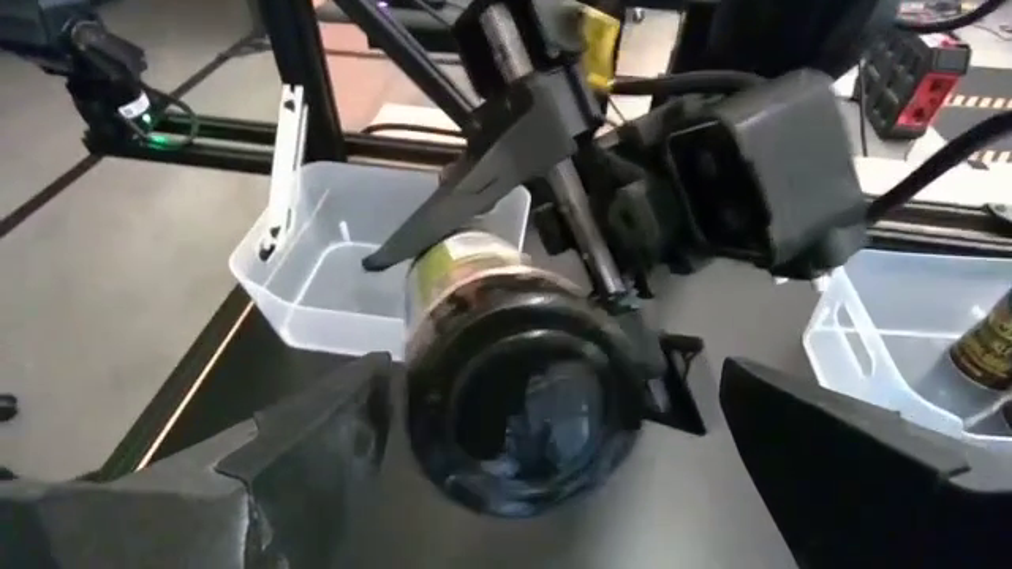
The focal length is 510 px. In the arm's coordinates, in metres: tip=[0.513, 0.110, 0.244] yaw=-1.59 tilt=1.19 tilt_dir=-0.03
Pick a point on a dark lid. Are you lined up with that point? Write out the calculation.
Dark lid: pixel (525, 413)
Where the gripper would land, going straight down: (562, 374)
Gap right in the picture ~ -0.008 m
Gap up in the picture ~ -0.014 m
Picture right, in the arm's axes = (cos(yaw), sin(yaw)) = (cos(-1.59), sin(-1.59)) = (-0.019, -1.000)
Picture up, in the arm's axes = (-sin(yaw), cos(yaw)) = (1.000, -0.019)
Move = gap right * picture right + gap up * picture up = -0.008 * (-0.019, -1.000) + (-0.014) * (1.000, -0.019) = (-0.014, 0.008) m
Goal = tip + move = (0.513, 0.110) + (-0.014, 0.008) = (0.499, 0.118) m
Distance to move = sqrt((-0.014)**2 + 0.008**2) = 0.016 m
Lined up (within 0.02 m)? 0.016 < 0.02, so yes
